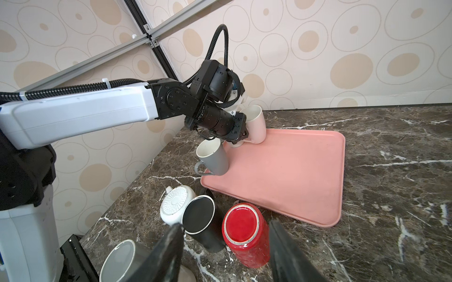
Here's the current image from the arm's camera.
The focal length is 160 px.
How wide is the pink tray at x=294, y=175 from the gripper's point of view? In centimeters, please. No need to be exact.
30 cm
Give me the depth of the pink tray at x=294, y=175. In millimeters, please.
416 mm
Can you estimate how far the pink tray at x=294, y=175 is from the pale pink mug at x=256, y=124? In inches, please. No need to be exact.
7 in
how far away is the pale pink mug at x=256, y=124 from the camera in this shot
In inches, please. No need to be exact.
18 in
